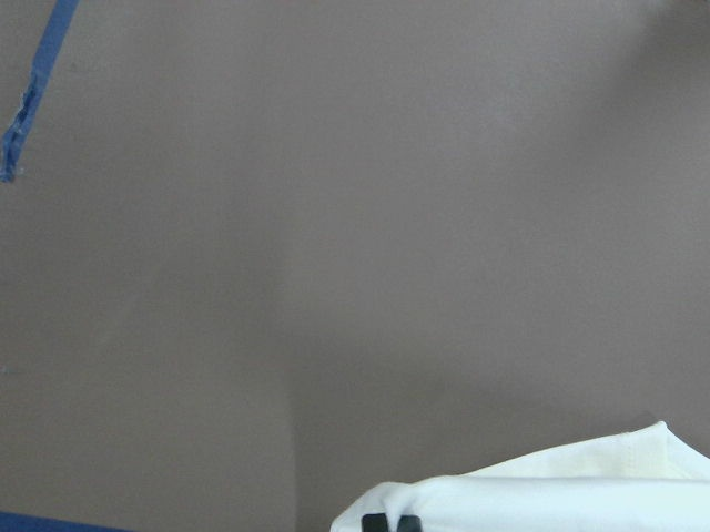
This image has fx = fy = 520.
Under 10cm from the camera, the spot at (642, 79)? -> Nope
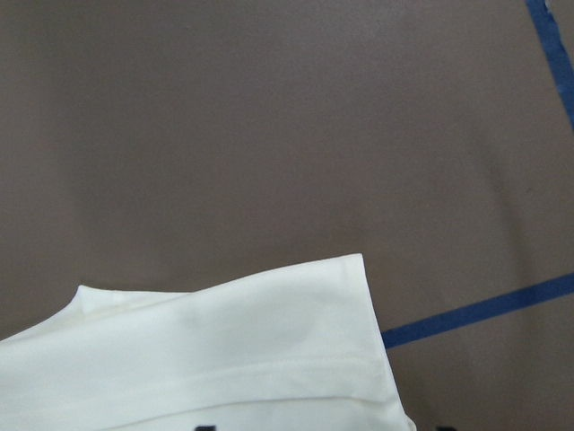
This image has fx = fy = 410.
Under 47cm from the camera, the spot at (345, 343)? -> Yep
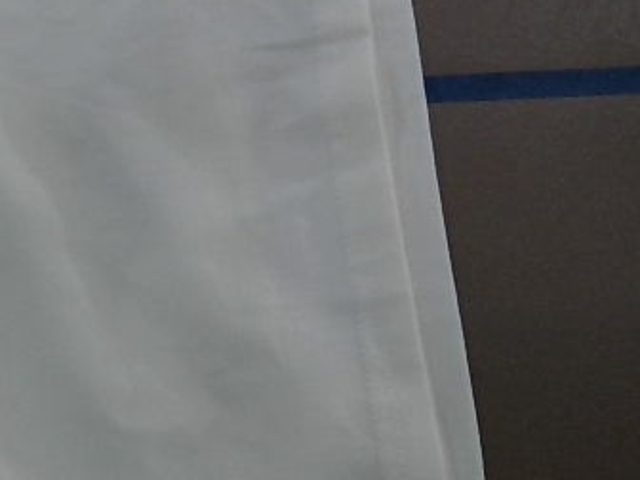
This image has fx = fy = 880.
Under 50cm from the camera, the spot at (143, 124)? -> Yep
